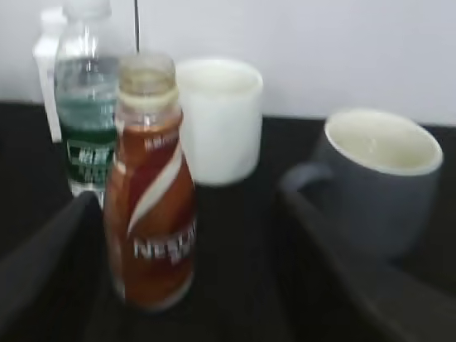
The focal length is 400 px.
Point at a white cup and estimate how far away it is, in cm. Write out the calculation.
Position in the image: (236, 82)
Edge pixels: (219, 59), (219, 185)
Apparent size = 185 - 59 = 126 px
Actual size ≈ 12.5 cm
Distance = focal length × actual size / apparent size = 400 × 12.5 / 126 = 39.7 cm
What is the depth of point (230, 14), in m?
0.452
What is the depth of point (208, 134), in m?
0.355
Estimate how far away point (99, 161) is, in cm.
31.0
